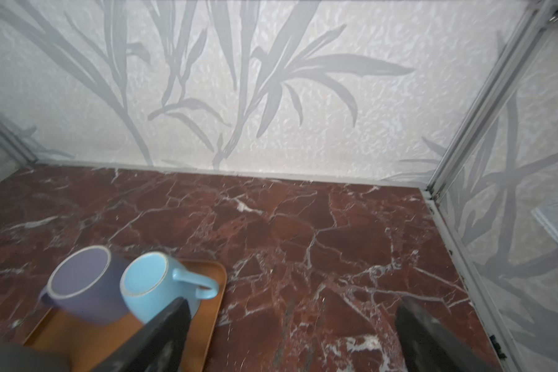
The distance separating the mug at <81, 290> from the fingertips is 34.3 cm.
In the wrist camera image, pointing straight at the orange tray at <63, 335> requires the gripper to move down.
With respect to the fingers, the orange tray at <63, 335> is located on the left.
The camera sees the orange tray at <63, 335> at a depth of 31.7 cm.
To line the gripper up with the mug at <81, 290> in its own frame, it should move 27.6 cm to the left and 15.3 cm down.
